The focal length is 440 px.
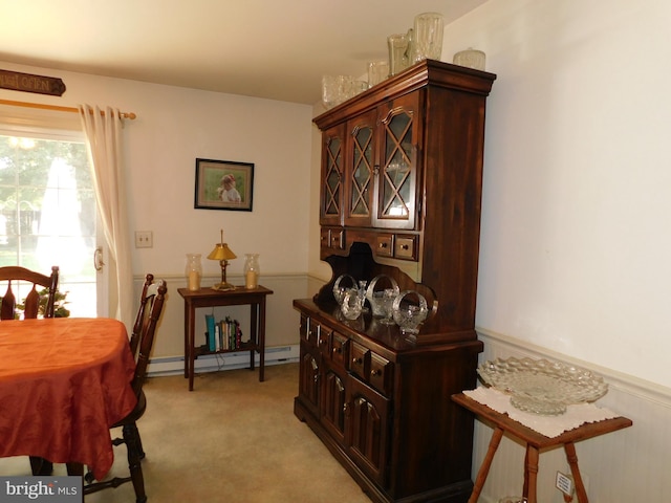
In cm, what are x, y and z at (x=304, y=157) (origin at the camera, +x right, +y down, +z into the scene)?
(-29, -88, 413)

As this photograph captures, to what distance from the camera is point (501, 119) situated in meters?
2.01

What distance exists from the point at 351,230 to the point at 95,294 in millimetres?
2316

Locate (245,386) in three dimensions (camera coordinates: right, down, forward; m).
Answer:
(-0.72, 1.08, 3.53)

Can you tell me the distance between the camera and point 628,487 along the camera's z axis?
1.51m

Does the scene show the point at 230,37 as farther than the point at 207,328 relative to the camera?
No

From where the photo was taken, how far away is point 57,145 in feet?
11.0

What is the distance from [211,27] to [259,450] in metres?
2.43

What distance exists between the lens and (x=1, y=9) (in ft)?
7.63

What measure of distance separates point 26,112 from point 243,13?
6.53 feet

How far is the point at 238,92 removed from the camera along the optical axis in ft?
12.3

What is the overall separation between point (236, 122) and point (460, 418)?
2.98 metres

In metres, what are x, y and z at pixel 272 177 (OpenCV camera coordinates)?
(-0.58, -0.67, 4.02)

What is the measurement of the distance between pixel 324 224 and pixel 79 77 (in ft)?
7.45

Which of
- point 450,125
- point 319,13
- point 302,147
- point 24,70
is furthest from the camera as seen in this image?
point 302,147

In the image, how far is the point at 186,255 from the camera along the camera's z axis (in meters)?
3.73

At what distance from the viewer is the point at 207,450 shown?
2551 mm

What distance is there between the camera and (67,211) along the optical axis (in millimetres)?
3398

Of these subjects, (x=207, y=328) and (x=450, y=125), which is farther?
(x=207, y=328)

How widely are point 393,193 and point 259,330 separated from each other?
212 cm

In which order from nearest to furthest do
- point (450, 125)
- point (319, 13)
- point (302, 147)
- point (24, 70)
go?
point (450, 125) → point (319, 13) → point (24, 70) → point (302, 147)

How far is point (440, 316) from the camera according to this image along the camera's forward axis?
1947mm

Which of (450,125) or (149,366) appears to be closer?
(450,125)
